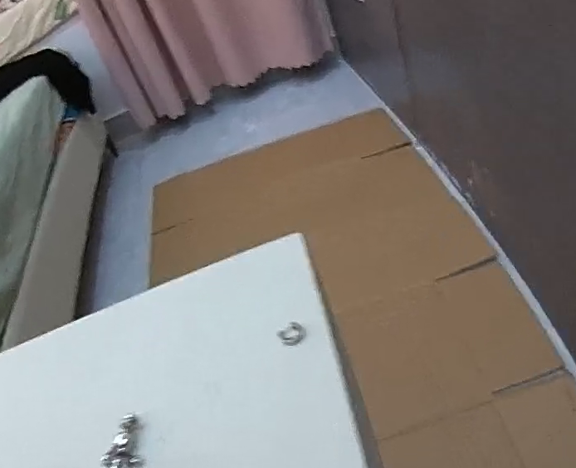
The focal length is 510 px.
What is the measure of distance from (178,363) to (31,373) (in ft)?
0.429

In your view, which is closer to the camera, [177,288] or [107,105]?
[177,288]

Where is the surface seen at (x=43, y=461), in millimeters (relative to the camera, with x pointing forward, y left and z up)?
(266, 152, -133)

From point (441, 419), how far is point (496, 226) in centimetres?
38.1

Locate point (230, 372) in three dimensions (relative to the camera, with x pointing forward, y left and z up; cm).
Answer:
(27.4, 3.2, -7.6)

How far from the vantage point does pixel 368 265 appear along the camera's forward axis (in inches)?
37.21

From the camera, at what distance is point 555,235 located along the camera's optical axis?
655mm

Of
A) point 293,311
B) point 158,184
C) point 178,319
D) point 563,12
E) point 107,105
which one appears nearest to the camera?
point 293,311

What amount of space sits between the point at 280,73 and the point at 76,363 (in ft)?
5.391

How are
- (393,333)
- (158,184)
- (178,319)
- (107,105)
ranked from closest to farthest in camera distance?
(178,319) < (393,333) < (158,184) < (107,105)

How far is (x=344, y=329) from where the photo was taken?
33.20 inches

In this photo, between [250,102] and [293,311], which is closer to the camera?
[293,311]

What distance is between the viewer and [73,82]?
4.292ft

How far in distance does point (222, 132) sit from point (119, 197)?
0.367 m

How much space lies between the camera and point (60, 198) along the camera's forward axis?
3.488 ft

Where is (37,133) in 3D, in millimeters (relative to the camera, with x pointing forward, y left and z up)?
(1066, 558, 260)

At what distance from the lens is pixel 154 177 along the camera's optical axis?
4.860ft

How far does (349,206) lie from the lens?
1.097 meters

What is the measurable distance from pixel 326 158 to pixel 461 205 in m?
0.390

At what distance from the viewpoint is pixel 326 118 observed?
1.442 meters

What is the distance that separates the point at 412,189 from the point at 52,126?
85.5 centimetres

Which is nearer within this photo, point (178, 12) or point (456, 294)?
point (456, 294)

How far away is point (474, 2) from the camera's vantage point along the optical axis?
0.660 metres
